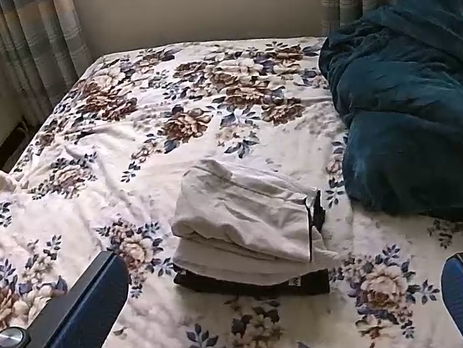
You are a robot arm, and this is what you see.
The cream garment seen at <243, 224> appears at a camera distance of 26.9 inches.
The real-world width of the cream garment seen at <243, 224> is close to 11.7 inches.
